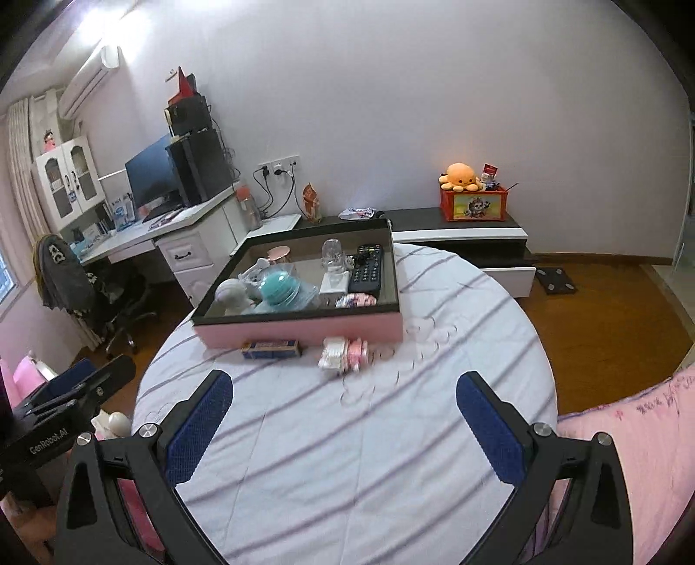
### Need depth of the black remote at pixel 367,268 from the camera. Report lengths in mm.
405

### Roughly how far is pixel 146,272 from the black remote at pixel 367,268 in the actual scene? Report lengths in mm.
2485

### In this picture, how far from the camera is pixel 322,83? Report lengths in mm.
1029

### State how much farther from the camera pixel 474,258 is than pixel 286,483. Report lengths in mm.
920

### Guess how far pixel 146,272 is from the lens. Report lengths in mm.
2016

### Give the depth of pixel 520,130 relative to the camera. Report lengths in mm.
992

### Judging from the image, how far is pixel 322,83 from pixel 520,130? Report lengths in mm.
1080

